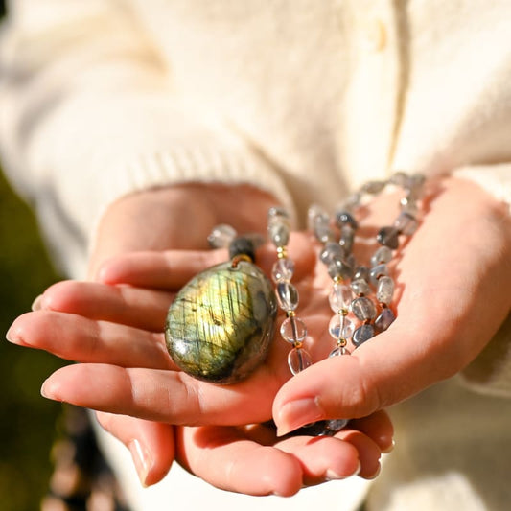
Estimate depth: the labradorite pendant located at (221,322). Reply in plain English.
Along the camera's viewing axis, the labradorite pendant located at (221,322) is 309 mm out.
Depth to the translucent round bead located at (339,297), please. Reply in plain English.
The image puts the translucent round bead located at (339,297) at a depth of 328 mm.
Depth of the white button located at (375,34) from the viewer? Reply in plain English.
The camera's distance to the white button located at (375,34) comes out to 372 mm.
